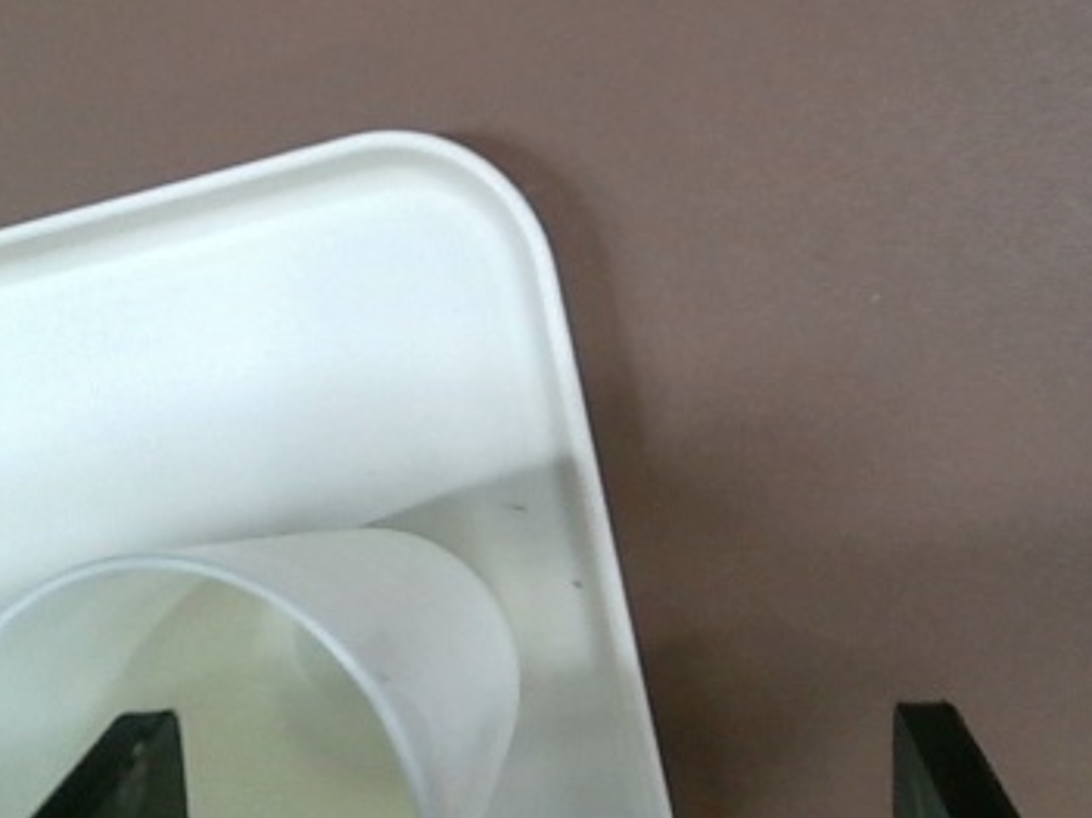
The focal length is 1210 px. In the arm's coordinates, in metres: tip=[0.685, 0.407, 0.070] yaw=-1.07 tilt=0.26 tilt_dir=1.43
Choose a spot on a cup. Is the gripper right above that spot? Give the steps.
Cup: pixel (393, 720)
Going straight down, the gripper lands at: (625, 620)
Gap right in the image: about -0.018 m
Gap up in the image: about 0.002 m
Image right, in the arm's axes = (cos(yaw), sin(yaw)) = (cos(-1.07), sin(-1.07)) = (0.480, -0.877)
Image up, in the arm's axes = (-sin(yaw), cos(yaw)) = (0.877, 0.480)
Move = gap right * image right + gap up * image up = -0.018 * (0.480, -0.877) + 0.002 * (0.877, 0.480) = (-0.007, 0.017) m
Goal = tip + move = (0.685, 0.407) + (-0.007, 0.017) = (0.678, 0.424) m
Distance to move = sqrt((-0.007)^2 + 0.017^2) = 0.018 m
Lined up (within 0.02 m)? 0.018 < 0.02, so yes
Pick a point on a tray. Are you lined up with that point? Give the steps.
Tray: pixel (315, 337)
Going straight down, the gripper lands at: (625, 620)
Gap right in the image: about -0.064 m
Gap up in the image: about 0.053 m
Image right, in the arm's axes = (cos(yaw), sin(yaw)) = (cos(-1.07), sin(-1.07)) = (0.480, -0.877)
Image up, in the arm's axes = (-sin(yaw), cos(yaw)) = (0.877, 0.480)
Move = gap right * image right + gap up * image up = -0.064 * (0.480, -0.877) + 0.053 * (0.877, 0.480) = (0.016, 0.082) m
Goal = tip + move = (0.685, 0.407) + (0.016, 0.082) = (0.701, 0.489) m
Distance to move = sqrt(0.016^2 + 0.082^2) = 0.084 m
Lined up (within 0.02 m)? 0.084 >= 0.02, so no
